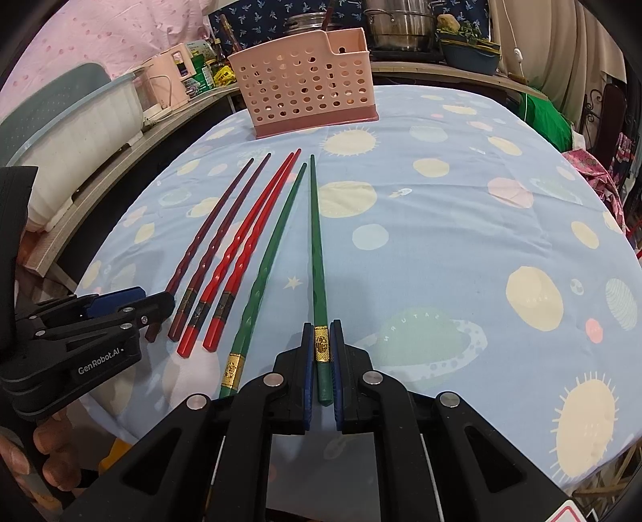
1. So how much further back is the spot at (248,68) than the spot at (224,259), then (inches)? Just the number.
2.6
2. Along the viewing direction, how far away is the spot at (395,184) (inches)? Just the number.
7.8
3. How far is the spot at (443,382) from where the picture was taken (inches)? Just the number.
4.0
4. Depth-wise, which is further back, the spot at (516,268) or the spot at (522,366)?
spot at (516,268)
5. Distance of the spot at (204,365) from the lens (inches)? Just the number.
5.1
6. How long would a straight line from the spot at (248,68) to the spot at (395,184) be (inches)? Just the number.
10.2
